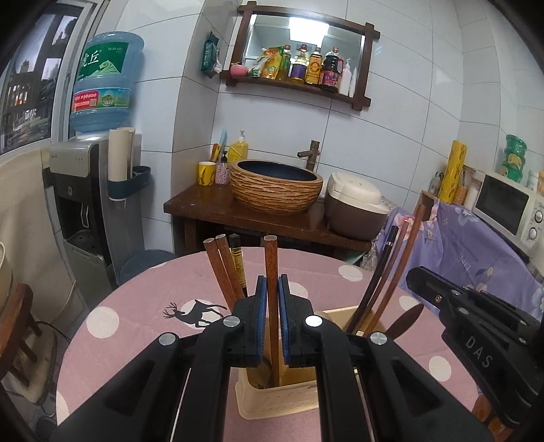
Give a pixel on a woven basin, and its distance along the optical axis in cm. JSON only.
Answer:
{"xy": [275, 187], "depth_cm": 68.2}

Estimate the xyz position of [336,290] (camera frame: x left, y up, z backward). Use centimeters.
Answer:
(-14.6, -14.3, -44.5)

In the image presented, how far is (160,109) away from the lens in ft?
1.989

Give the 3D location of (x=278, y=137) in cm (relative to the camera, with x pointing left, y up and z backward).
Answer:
(-3.3, 46.7, -100.3)

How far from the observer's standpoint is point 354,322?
192mm

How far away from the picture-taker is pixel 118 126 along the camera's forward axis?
54.6 centimetres

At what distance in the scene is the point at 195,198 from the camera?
2.602 feet

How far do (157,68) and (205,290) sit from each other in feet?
2.641

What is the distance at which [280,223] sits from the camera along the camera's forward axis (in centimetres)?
70.9

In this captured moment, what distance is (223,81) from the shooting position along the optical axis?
87.9cm

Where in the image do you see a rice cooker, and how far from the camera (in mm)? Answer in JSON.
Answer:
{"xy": [354, 207], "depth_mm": 629}

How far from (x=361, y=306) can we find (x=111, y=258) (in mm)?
836

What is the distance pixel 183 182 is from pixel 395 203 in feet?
3.800

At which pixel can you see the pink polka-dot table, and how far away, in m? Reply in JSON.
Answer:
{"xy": [136, 306], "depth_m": 0.298}

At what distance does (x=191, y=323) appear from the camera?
1.001 feet

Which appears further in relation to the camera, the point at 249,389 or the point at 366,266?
the point at 366,266

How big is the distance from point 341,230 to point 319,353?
67.4 centimetres

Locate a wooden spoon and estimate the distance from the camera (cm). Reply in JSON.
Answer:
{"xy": [406, 320], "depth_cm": 14.4}

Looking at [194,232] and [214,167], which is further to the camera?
[214,167]

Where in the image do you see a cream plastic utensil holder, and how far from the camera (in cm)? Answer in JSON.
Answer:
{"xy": [279, 398], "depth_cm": 12.6}

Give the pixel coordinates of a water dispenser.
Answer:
(85, 190)

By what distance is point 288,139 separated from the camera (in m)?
1.004

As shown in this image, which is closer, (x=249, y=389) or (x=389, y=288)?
(x=249, y=389)
